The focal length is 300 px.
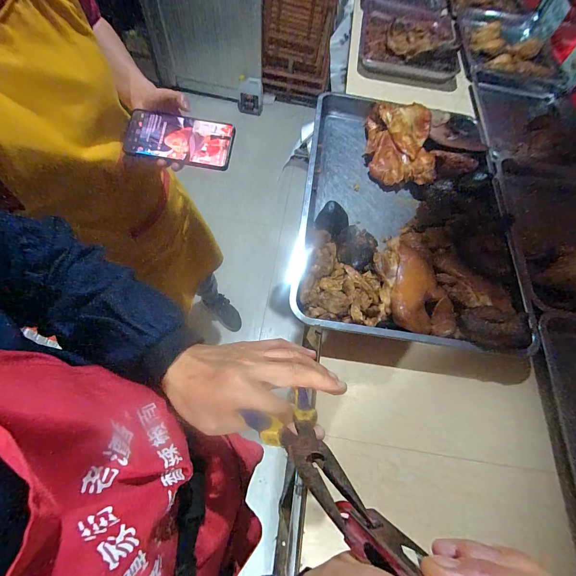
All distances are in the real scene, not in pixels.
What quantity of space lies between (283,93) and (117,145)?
209.4cm

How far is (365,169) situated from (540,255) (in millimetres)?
381

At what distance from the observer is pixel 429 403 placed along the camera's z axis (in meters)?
0.448

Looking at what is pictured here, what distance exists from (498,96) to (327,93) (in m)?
0.555

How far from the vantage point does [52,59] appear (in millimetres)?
351

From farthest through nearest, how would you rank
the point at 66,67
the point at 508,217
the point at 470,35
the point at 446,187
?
the point at 470,35
the point at 446,187
the point at 508,217
the point at 66,67

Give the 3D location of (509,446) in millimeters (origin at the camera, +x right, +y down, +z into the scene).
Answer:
(317, 227, 426)

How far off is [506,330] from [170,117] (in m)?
0.596

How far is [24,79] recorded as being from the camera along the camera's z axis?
1.096 ft

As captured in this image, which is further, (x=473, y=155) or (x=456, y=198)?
(x=473, y=155)

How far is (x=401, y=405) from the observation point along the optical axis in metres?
0.442

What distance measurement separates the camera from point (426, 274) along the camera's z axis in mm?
491

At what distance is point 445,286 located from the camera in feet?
1.640

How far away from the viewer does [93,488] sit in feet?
0.710

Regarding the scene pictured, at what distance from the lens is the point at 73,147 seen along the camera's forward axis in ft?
1.303

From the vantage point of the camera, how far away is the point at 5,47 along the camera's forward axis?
31.3 centimetres

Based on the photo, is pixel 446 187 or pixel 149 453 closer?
pixel 149 453

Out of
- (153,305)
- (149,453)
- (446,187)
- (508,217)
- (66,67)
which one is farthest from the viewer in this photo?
(446,187)

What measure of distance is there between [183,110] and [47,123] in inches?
6.93

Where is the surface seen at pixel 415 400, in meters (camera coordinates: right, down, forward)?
(0.192, 0.169, 0.448)

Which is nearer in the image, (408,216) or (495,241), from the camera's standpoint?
(495,241)

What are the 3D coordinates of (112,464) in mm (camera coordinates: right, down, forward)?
(-130, 131, 222)

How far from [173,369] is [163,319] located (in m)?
0.057
